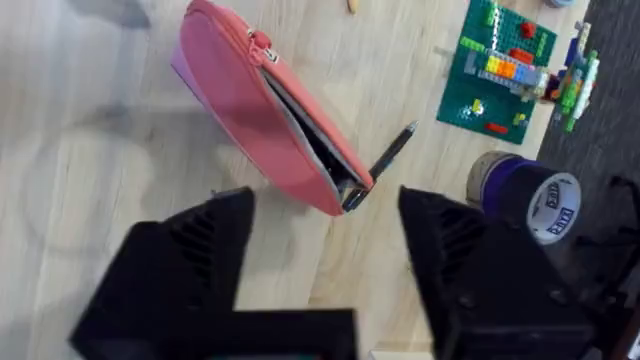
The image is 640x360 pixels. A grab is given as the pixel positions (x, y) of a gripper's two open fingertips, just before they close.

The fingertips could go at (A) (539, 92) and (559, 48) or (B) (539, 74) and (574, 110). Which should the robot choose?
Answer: B

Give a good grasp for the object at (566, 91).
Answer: [[490, 95], [511, 53]]

